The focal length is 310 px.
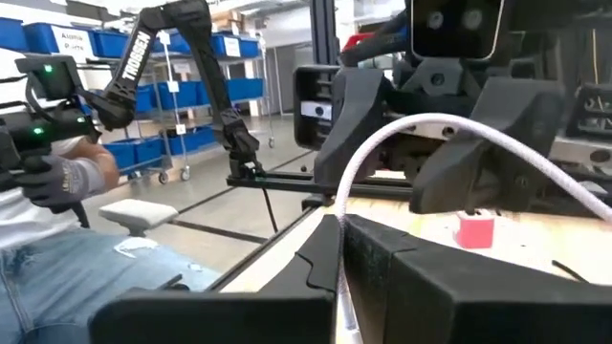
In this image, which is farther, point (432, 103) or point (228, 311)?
point (432, 103)

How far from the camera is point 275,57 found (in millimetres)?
4133

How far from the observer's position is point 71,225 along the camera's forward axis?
26.38 inches

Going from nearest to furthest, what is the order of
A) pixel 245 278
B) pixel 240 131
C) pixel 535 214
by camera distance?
1. pixel 245 278
2. pixel 535 214
3. pixel 240 131

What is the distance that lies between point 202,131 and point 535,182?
3594mm

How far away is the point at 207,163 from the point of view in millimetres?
3996

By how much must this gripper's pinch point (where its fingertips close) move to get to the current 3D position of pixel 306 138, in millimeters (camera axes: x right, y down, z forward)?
(-9, -48, 147)

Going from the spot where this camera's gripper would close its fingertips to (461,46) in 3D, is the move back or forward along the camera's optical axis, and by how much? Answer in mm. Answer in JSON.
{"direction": "forward", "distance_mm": 73}

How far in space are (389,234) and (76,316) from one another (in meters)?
0.612

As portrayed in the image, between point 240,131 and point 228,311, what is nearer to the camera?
point 228,311

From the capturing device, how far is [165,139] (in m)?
3.227

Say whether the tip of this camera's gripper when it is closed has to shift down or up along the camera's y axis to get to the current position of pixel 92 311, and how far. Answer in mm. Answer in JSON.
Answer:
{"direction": "down", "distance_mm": 206}

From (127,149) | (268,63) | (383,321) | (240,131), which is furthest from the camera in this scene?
(268,63)

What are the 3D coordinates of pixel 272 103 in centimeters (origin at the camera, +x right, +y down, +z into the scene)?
(-44.4, -93.8, 416.1)

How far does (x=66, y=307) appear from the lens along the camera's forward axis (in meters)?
0.499

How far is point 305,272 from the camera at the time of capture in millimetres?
64

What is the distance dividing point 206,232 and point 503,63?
7.210 ft

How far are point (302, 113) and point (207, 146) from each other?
3.480 metres

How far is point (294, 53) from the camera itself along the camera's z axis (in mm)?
4076

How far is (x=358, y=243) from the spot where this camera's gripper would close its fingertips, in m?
0.026

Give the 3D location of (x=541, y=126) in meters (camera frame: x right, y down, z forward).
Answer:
(0.121, -0.024, 0.157)

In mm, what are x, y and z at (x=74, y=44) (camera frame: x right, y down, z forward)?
(-1711, -958, 2273)

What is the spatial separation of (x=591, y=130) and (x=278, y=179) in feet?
1.933

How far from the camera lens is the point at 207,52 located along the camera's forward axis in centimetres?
65.2

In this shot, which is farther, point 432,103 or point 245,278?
point 245,278

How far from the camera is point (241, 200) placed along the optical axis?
2.703 metres

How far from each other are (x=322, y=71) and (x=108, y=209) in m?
0.793
